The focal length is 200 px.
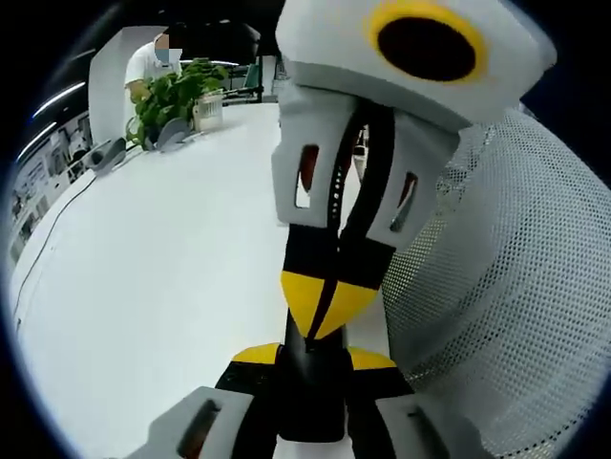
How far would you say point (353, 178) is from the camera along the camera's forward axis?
0.32 metres

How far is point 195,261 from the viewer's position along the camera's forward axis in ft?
0.55

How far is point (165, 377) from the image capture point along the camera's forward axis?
0.299ft

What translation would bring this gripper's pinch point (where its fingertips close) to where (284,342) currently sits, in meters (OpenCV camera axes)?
(-0.020, 0.017, 0.005)

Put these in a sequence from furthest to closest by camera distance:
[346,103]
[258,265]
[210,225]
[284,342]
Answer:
[210,225], [258,265], [284,342], [346,103]

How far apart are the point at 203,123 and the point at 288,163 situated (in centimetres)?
63.2

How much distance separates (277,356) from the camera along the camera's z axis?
0.295 ft

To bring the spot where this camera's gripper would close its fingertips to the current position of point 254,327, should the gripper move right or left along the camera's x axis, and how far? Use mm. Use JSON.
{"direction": "left", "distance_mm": 43}

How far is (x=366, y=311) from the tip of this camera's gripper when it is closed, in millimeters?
53

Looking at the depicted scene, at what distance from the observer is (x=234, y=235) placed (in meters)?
0.20

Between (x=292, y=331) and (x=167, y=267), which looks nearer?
(x=292, y=331)

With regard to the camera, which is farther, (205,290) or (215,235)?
(215,235)

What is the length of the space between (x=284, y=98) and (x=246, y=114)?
37.77 inches

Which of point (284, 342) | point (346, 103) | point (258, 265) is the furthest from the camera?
point (258, 265)

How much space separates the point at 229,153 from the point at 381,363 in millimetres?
436

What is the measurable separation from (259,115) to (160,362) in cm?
95.1

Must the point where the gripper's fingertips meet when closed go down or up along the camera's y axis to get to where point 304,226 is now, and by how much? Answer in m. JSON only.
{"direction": "up", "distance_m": 0.060}

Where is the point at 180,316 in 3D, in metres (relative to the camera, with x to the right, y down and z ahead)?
(-0.109, 0.056, 0.129)

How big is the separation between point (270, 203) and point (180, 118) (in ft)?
1.47

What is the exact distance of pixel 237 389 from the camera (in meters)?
0.06

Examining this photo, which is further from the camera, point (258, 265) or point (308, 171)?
point (258, 265)

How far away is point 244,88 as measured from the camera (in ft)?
3.99

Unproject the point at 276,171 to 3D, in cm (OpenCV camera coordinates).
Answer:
(-1.8, -3.4, 8.6)

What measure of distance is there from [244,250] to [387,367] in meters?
0.16

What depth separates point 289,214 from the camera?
0.09m

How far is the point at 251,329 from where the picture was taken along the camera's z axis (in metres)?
0.13

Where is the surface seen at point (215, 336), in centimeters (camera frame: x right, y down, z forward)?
(-7.4, 6.6, 12.4)
